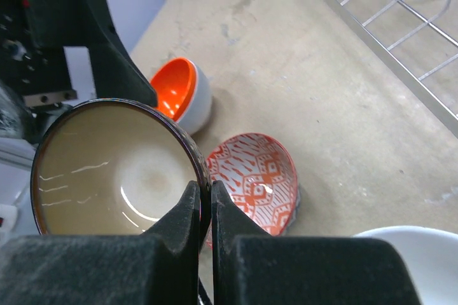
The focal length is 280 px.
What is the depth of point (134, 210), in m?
0.176
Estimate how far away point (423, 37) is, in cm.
24.8
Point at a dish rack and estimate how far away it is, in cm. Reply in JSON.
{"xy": [416, 32], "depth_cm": 25.2}
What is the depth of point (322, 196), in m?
0.260
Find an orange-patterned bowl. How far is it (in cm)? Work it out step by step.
Location: (250, 162)
Edges: (225, 141), (296, 212)
Apparent size = √((296 − 225)² + (212 − 141)²) = 100 px
True size ≈ 9.9 cm
Distance from the camera = focal length × true size / apparent size = 280 × 9.9 / 100 = 27.7 cm
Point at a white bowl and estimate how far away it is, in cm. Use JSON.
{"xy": [435, 251], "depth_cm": 14.4}
